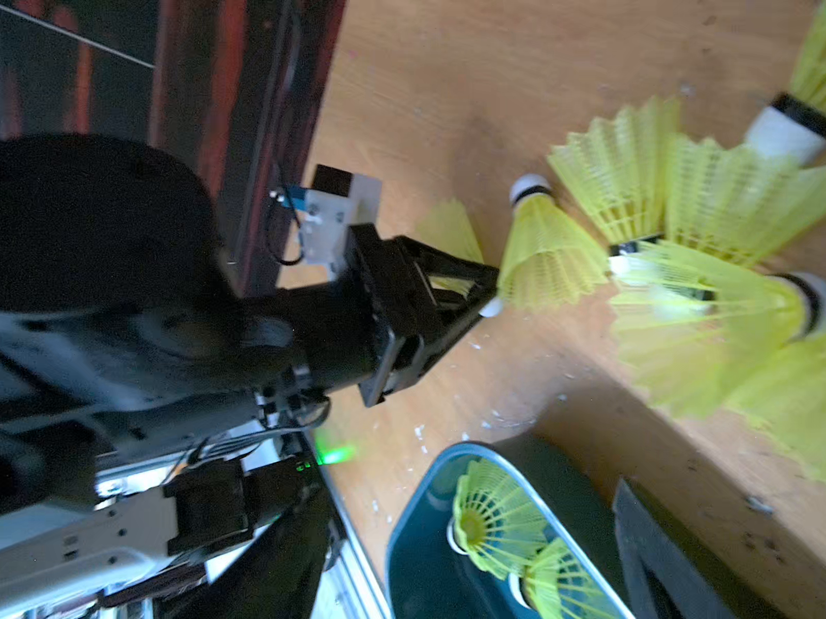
how far do the fingers have to go forward to get to the neon yellow-green shuttlecock @ (610,164)
Use meters.
Something like 0.11 m.
is the gripper right of the neon yellow-green shuttlecock @ (610,164)
True or false?
False
